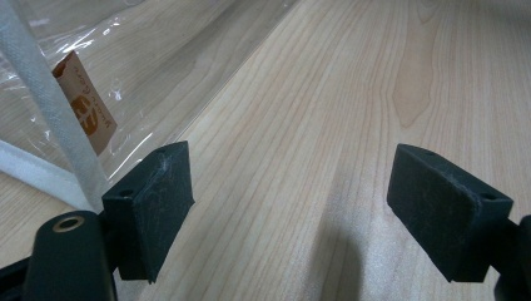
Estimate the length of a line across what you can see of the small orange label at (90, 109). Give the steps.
True size ≈ 3.0 cm
Endpoints: (63, 59), (108, 142)
Apparent size = √((108 - 63)² + (142 - 59)²) = 94 px
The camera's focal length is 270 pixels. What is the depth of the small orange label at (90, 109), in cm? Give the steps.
Distance = focal length × true size / apparent size = 270 × 3.0 / 94 = 8.6 cm
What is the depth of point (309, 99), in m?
0.158
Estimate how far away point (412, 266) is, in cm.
10.8
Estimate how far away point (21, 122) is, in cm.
13.2
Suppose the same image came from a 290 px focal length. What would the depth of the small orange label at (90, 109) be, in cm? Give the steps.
Distance = focal length × true size / apparent size = 290 × 3.0 / 94 = 9.3 cm
